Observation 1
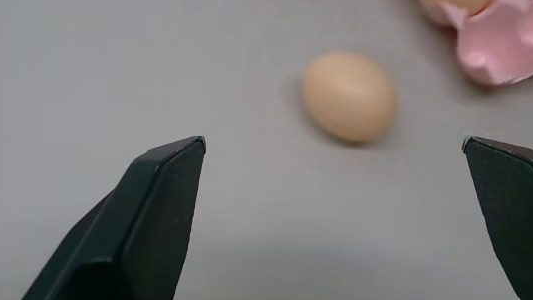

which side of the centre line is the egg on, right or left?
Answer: Right
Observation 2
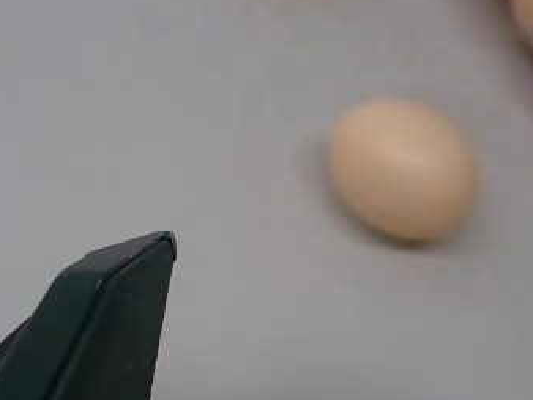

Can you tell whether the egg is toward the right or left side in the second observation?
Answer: Right
